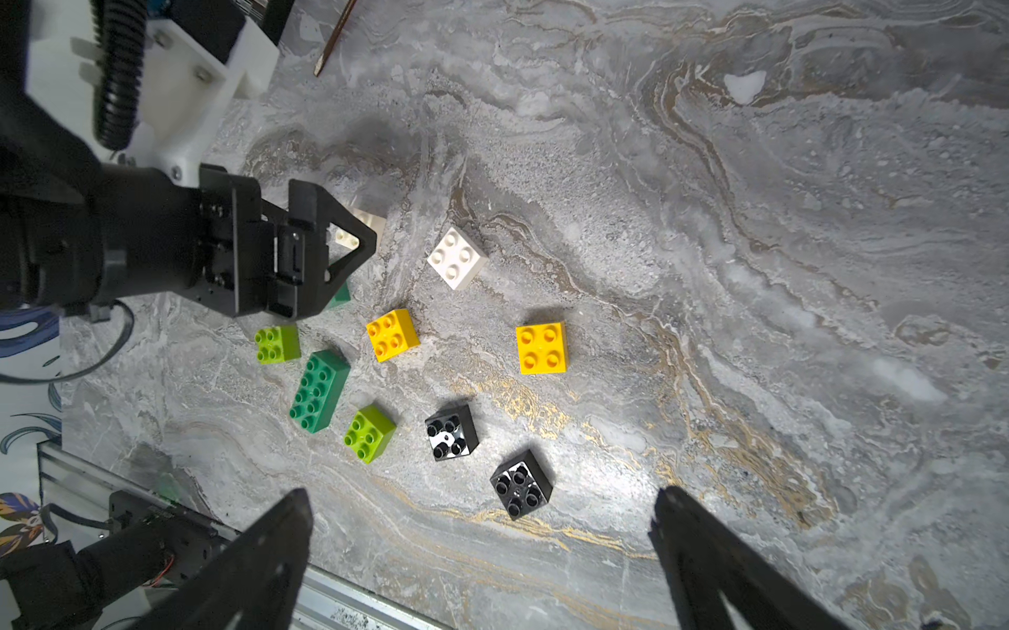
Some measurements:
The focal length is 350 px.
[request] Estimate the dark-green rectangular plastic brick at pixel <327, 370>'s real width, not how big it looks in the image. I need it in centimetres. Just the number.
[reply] 3.5
